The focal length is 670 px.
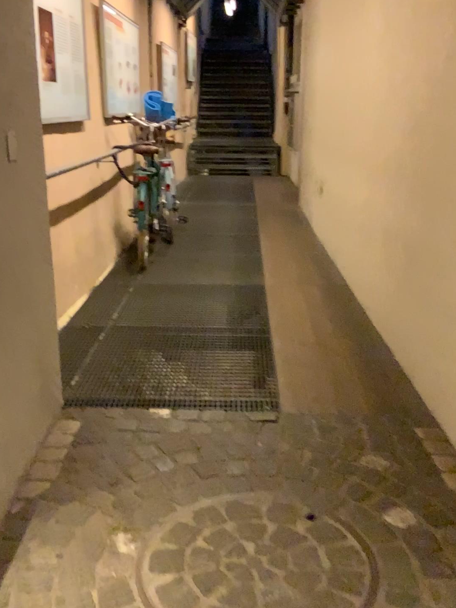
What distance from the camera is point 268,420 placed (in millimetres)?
2739

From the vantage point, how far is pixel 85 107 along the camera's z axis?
15.0 feet

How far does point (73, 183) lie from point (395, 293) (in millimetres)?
2154

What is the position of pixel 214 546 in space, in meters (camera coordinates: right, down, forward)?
(-0.04, 0.70, 1.93)

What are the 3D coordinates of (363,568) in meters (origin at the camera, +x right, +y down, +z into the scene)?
(0.37, 0.73, 1.84)

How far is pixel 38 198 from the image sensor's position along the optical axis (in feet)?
7.40

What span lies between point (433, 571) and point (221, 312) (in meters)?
2.48

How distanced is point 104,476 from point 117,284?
263cm

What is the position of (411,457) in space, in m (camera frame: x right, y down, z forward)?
(0.66, 0.56, 2.43)

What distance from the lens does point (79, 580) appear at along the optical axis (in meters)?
1.79

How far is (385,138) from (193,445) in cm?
217

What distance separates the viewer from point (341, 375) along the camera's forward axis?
10.4 ft

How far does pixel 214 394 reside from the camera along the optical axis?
9.76 feet

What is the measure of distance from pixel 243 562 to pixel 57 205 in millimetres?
2737

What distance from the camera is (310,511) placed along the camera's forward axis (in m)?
2.10

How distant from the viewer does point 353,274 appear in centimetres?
466

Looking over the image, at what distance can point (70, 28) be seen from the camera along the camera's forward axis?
4.05m

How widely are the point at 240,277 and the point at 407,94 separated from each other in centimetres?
203
